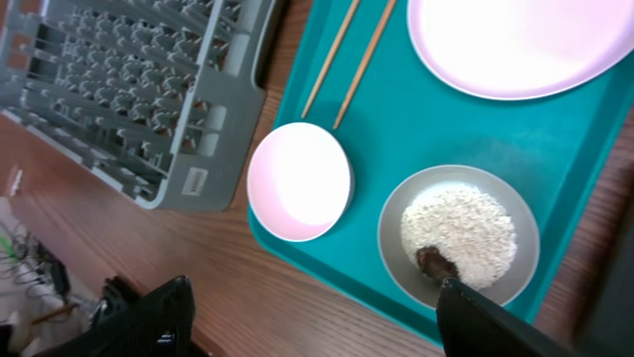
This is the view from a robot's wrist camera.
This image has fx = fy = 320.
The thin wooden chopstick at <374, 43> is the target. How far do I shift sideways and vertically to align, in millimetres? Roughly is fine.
62 right / 60 up

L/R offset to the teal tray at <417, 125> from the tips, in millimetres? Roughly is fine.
101 right

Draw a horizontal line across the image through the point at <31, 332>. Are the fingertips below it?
no

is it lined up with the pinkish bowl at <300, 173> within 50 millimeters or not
no

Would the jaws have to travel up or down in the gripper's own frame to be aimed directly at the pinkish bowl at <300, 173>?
down

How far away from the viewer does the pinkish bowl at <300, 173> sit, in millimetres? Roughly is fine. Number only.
363

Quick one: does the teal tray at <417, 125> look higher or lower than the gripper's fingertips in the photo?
higher

